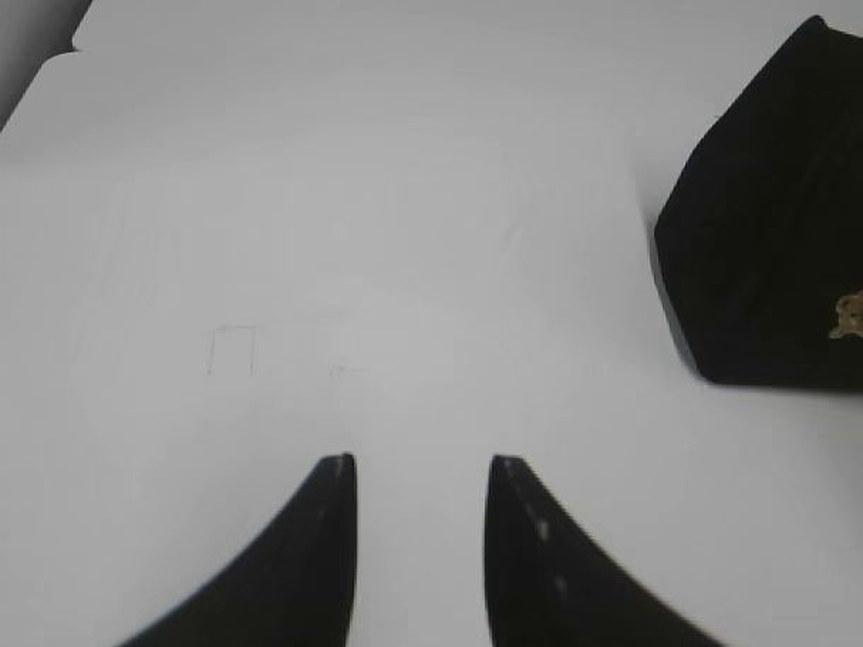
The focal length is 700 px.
Q1. Still short of the bag located at (771, 242) after the jaws advance 46 centimetres straight ahead? Return a boolean.
A1. false

Q2. Give the horizontal offset in the image from the fingertips to the bag located at (771, 242). A rough figure will do. Answer in a sentence.
A2. It comes to 18 centimetres right.

